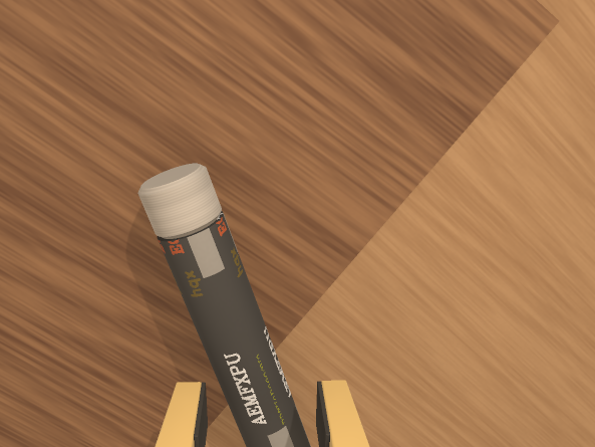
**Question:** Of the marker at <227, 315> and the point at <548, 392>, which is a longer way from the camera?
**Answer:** point at <548, 392>

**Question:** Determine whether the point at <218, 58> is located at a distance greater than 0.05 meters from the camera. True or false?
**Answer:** True.

